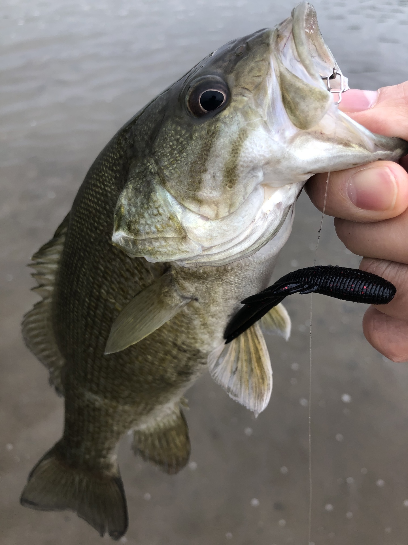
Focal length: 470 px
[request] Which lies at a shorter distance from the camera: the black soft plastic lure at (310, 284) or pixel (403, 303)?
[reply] The black soft plastic lure at (310, 284).
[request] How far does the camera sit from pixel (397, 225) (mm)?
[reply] 189 millimetres.
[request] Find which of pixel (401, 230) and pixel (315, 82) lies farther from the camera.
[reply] Pixel (401, 230).
